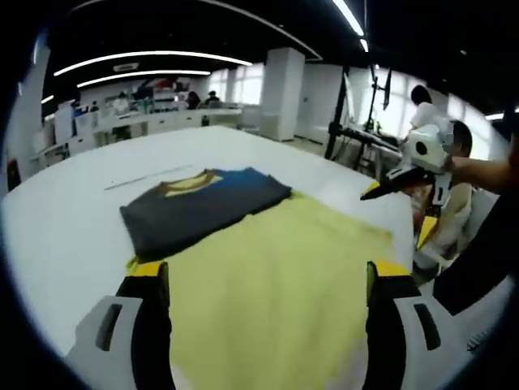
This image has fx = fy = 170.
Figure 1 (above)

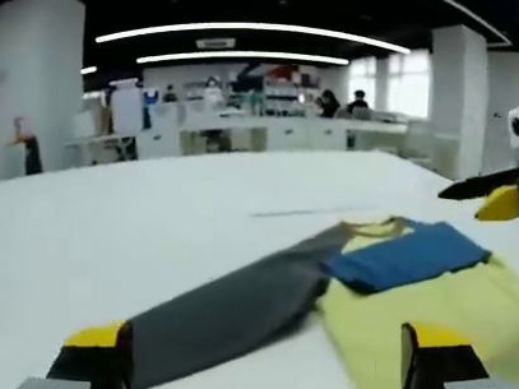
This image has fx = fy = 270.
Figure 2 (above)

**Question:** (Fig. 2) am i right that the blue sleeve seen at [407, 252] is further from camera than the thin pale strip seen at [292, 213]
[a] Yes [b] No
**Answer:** [b] No

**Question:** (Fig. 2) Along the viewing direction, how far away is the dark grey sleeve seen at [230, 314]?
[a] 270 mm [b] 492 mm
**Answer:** [a] 270 mm

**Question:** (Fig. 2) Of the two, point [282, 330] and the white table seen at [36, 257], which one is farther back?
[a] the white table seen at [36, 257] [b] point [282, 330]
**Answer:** [a] the white table seen at [36, 257]

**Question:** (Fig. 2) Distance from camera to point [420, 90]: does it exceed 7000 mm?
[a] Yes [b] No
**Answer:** [b] No

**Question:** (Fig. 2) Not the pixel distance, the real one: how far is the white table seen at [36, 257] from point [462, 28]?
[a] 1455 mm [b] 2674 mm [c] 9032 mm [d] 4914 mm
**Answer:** [d] 4914 mm

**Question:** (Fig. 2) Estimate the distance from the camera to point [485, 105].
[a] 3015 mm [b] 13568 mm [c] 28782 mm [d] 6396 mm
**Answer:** [a] 3015 mm

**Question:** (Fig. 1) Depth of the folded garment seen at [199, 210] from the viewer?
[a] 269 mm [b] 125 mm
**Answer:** [a] 269 mm

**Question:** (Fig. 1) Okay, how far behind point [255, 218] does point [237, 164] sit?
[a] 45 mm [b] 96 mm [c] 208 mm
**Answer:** [c] 208 mm

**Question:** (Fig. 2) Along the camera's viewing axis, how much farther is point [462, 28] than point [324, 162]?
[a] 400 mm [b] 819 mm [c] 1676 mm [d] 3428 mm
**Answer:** [c] 1676 mm

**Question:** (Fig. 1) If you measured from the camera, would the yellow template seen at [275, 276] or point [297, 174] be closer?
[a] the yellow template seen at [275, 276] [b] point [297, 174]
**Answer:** [a] the yellow template seen at [275, 276]

